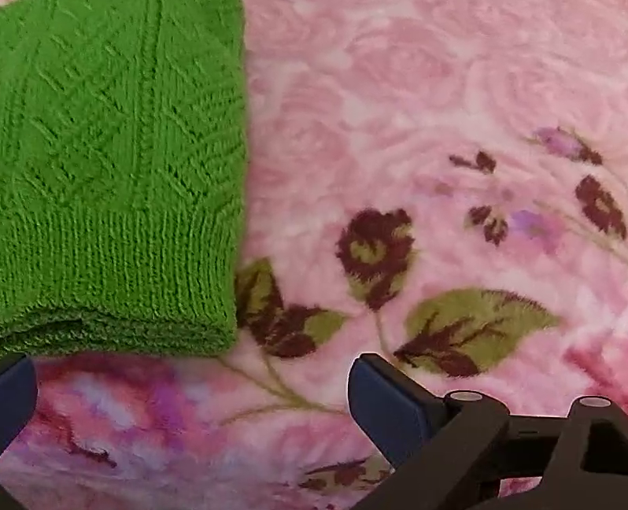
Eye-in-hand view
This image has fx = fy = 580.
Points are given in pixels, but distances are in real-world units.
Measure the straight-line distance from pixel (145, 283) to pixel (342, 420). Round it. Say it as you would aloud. ten centimetres
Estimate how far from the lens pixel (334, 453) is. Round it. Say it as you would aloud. twenty-four centimetres
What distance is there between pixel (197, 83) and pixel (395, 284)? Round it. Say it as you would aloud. fourteen centimetres
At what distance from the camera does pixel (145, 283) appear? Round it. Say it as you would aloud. twenty-four centimetres
